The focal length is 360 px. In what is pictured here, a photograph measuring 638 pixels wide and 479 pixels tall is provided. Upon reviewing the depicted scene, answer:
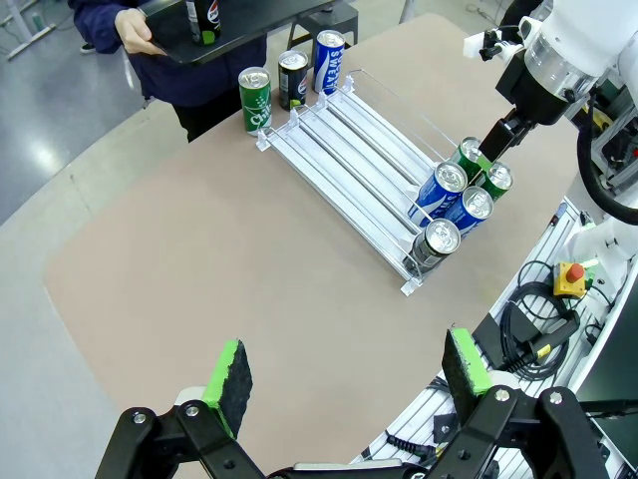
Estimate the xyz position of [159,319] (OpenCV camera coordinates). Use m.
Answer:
(-0.250, 0.120, 0.527)

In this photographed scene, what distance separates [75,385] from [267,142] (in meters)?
1.37

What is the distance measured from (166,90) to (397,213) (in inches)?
25.07

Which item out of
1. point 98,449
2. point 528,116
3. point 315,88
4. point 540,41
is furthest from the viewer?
point 98,449

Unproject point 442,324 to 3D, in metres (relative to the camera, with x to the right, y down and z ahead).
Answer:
(0.206, 0.134, 0.567)

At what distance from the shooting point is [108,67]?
1.82 m

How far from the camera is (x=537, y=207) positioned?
0.67 meters

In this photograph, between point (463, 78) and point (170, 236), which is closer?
point (170, 236)

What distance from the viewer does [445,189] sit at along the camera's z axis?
1.608 ft

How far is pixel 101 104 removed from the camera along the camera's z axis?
5.635ft

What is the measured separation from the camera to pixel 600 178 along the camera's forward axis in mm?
1900

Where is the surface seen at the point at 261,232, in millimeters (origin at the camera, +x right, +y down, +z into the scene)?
(-93, -20, 591)

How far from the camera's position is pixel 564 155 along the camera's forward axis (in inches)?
28.84

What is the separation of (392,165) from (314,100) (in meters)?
0.21

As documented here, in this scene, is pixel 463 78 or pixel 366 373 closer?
pixel 366 373

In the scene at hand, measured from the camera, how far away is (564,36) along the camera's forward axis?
259 mm

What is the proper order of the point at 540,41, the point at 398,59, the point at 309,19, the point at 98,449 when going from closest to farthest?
1. the point at 540,41
2. the point at 398,59
3. the point at 98,449
4. the point at 309,19

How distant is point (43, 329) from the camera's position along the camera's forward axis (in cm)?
127.5

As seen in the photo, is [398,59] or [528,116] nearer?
[528,116]

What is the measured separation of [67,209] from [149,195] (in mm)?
1300

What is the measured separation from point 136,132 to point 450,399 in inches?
71.84

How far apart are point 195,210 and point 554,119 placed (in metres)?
0.56

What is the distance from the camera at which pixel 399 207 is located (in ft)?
2.05
